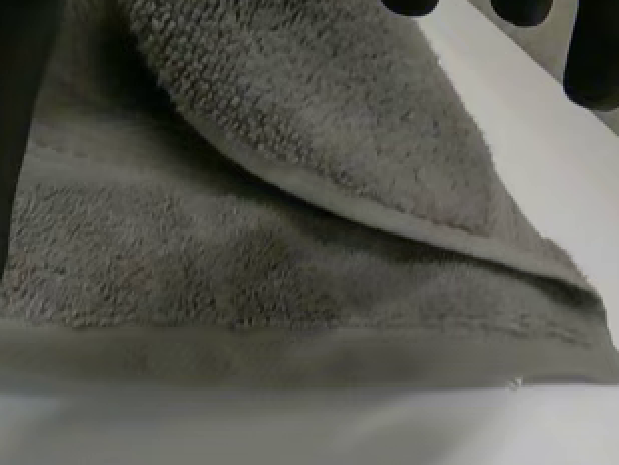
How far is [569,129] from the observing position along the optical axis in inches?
23.25

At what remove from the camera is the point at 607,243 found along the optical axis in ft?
1.60

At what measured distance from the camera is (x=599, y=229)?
49.6 cm

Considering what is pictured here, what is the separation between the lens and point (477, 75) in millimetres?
578

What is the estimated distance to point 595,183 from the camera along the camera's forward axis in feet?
1.79

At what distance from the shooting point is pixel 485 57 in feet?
2.00
